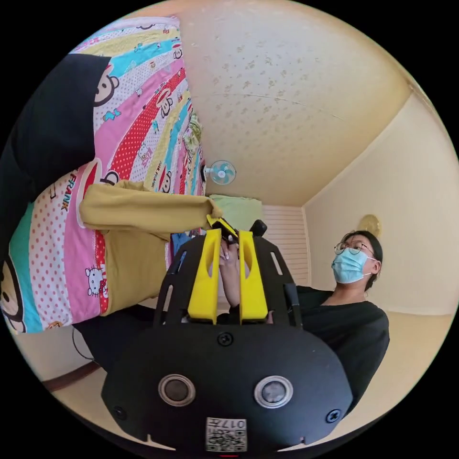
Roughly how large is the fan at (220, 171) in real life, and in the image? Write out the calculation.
Physical span ≈ 38.0 cm
Edges: (212, 164), (232, 181)
Span in pixels = √((232 - 212)² + (181 - 164)²) = 26 px
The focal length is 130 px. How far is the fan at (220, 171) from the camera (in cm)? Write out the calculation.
Distance = focal length · physical span / span in pixels = 130 · 38.0 / 26 = 190.0 cm
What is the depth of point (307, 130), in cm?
125.6
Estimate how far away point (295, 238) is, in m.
3.392
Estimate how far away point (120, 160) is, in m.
0.371
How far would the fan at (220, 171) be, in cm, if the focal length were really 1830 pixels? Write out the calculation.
Distance = focal length · physical span / span in pixels = 1830 · 38.0 / 26 = 2674.6 cm
